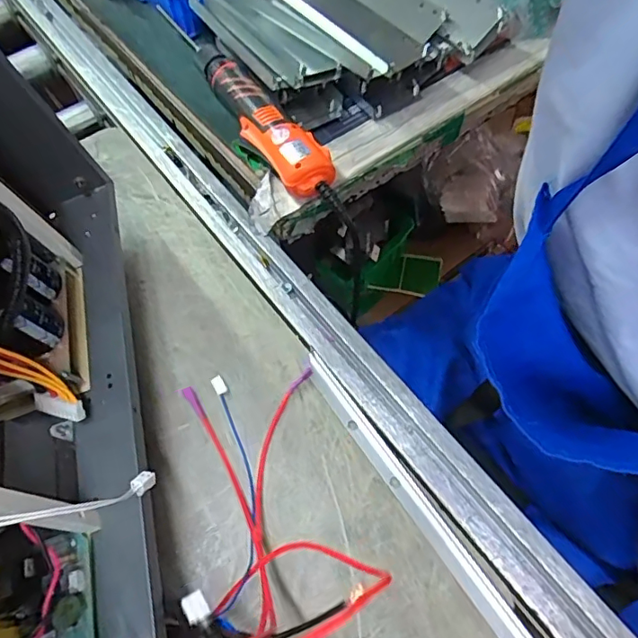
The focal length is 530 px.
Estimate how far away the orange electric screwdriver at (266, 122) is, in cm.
52.2
